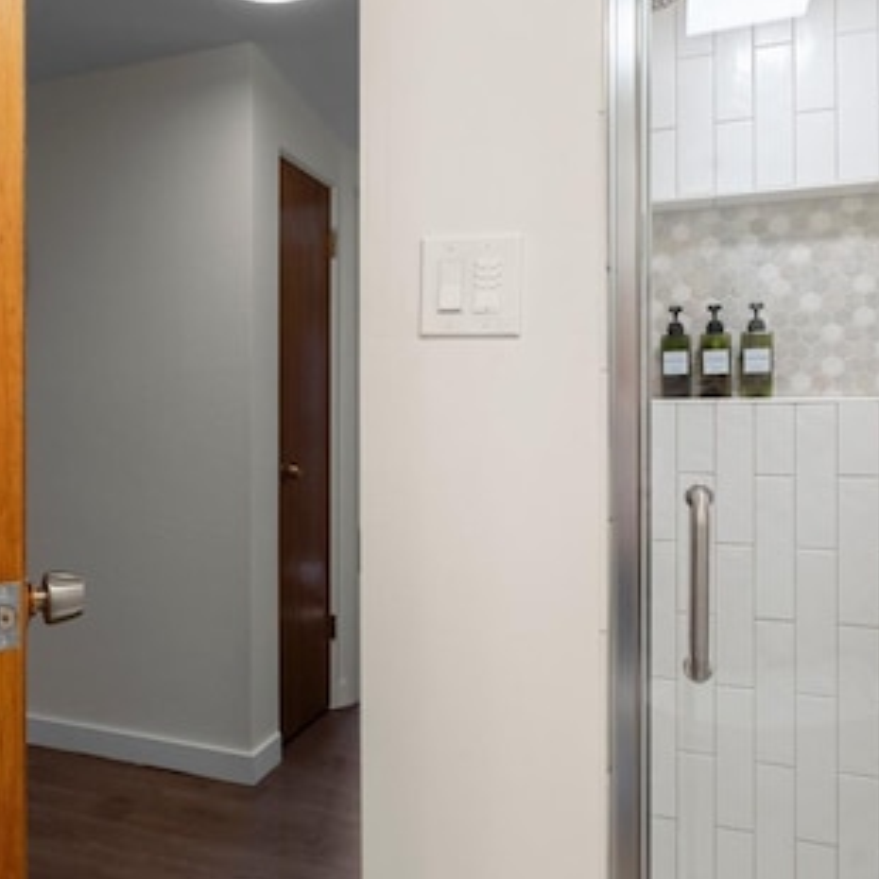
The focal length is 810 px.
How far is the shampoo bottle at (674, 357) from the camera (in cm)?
122.0
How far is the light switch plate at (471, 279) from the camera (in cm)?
94.7
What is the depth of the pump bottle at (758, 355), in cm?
143.3
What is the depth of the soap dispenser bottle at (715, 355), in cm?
134.9
